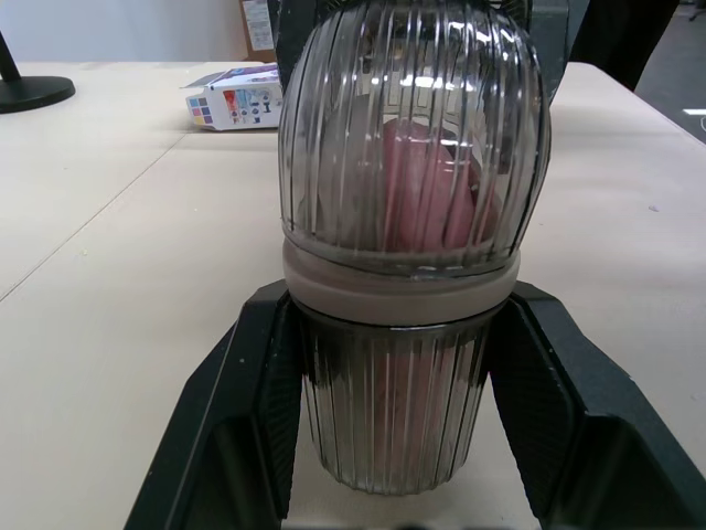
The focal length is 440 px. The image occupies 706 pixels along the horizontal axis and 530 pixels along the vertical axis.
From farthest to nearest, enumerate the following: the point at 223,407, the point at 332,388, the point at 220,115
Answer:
the point at 220,115 → the point at 332,388 → the point at 223,407

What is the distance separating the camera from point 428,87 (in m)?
0.063

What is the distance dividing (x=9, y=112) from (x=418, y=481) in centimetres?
49.6

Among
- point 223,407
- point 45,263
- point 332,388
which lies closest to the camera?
point 223,407

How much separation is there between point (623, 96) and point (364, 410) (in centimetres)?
47.9

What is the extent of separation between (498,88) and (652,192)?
252 mm

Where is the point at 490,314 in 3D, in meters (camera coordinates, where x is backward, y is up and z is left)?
(-0.073, -0.008, -0.023)

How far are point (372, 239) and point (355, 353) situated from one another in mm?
22

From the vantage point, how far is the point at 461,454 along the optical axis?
97mm

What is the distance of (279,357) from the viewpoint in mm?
67

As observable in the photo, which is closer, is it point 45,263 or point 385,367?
point 385,367

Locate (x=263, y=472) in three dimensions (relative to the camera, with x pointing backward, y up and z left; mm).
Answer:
(-63, -31, 14)

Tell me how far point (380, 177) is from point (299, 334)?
0.121 ft

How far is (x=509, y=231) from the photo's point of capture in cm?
6.8

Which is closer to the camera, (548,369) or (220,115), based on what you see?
(548,369)

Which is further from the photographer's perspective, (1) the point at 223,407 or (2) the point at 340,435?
(2) the point at 340,435

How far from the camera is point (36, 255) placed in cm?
20.9

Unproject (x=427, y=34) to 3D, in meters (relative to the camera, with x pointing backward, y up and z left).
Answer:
(-0.064, 0.035, -0.011)

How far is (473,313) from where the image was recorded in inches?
2.74

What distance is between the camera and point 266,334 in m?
0.067

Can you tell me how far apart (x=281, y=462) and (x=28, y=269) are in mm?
199

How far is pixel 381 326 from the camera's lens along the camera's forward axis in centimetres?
6.8

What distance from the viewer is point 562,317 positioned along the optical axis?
2.75 inches
